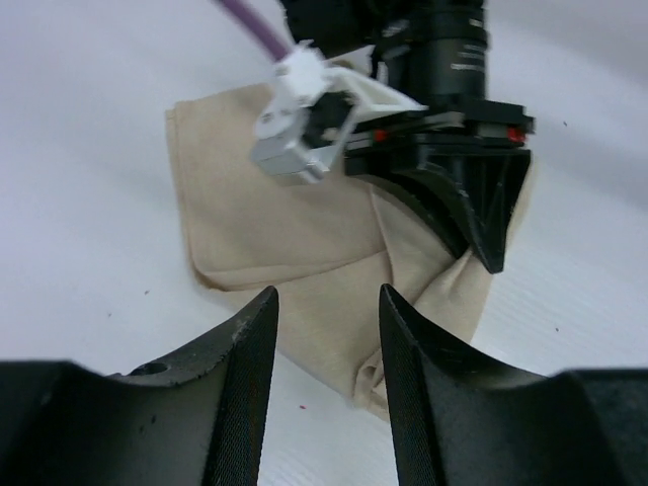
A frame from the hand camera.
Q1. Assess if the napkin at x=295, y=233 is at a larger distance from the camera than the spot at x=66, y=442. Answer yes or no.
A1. Yes

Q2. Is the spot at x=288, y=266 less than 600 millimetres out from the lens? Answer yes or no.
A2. Yes

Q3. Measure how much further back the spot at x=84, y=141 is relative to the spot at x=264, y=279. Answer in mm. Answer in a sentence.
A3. Subtracting the depth of the spot at x=264, y=279 from that of the spot at x=84, y=141 gives 46 millimetres.

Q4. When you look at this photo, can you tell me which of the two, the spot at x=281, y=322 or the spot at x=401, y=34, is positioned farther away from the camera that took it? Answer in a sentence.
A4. From the camera's viewpoint, the farther of the spot at x=281, y=322 and the spot at x=401, y=34 is the spot at x=281, y=322.

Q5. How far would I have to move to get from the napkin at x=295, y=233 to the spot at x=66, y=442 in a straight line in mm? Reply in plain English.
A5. Straight-line distance, the napkin at x=295, y=233 to the spot at x=66, y=442: 264 millimetres.

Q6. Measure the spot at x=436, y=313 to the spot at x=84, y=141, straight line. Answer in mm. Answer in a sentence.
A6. A straight line from the spot at x=436, y=313 to the spot at x=84, y=141 would be 317 millimetres long.

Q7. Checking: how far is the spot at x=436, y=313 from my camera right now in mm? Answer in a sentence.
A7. The spot at x=436, y=313 has a depth from the camera of 269 millimetres.

